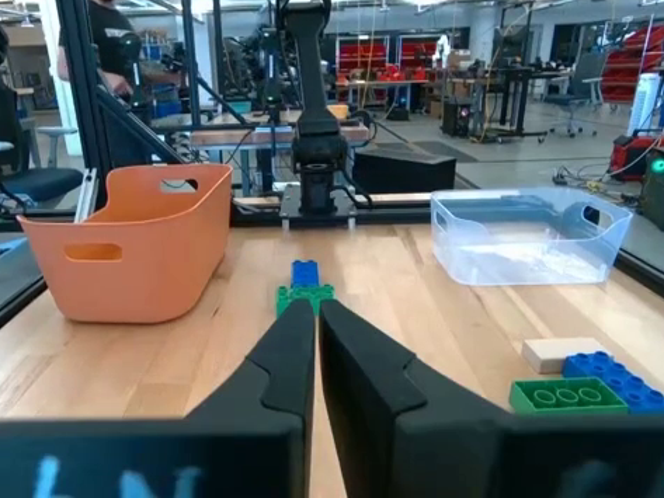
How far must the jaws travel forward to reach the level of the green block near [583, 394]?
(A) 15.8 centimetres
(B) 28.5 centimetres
A
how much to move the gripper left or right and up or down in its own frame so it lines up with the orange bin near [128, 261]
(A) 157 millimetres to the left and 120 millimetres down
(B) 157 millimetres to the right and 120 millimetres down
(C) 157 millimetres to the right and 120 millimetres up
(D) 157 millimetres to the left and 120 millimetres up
A
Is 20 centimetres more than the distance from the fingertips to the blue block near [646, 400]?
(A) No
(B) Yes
A
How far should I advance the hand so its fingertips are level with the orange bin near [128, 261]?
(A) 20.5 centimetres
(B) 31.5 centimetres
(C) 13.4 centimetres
B
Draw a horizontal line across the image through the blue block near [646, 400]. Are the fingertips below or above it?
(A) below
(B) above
B
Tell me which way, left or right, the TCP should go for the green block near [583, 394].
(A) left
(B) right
B
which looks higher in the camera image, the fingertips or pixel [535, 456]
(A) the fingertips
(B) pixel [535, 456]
A
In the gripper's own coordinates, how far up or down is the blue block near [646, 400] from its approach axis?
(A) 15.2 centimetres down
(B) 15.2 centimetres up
A
